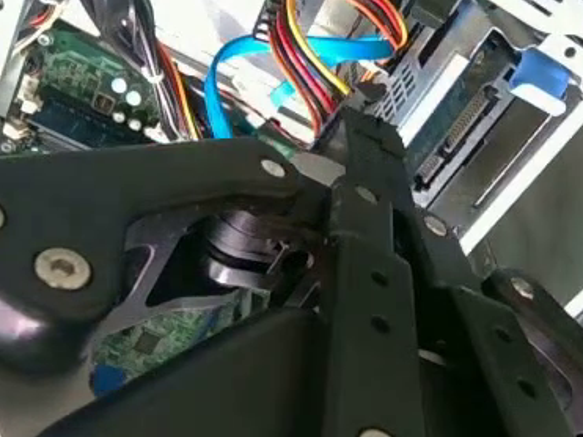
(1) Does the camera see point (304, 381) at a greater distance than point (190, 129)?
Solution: No.
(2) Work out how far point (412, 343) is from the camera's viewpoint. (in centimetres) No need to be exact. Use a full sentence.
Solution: Along the camera's viewing axis, point (412, 343) is 8 centimetres out.
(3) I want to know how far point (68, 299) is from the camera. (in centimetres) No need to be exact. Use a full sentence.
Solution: The depth at point (68, 299) is 7 centimetres.
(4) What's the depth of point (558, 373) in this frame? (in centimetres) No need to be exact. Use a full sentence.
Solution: From where the picture was taken, point (558, 373) is about 11 centimetres away.
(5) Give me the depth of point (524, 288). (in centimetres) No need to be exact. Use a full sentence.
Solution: Point (524, 288) sits 12 centimetres from the camera.
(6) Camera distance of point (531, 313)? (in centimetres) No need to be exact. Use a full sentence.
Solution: In this image, the depth of point (531, 313) is roughly 11 centimetres.
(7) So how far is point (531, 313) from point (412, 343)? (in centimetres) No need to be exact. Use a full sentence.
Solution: The distance of point (531, 313) from point (412, 343) is about 4 centimetres.
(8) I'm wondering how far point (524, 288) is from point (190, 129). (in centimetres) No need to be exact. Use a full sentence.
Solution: As the crow flies, point (190, 129) to point (524, 288) is 20 centimetres.
